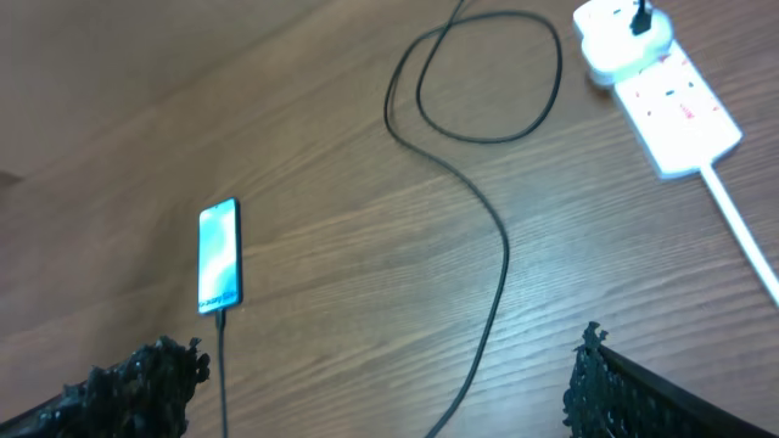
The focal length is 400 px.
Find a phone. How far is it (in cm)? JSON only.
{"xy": [220, 296], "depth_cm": 53.5}
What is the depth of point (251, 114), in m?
0.638
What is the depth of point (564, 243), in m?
0.378
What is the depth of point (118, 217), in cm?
71.1
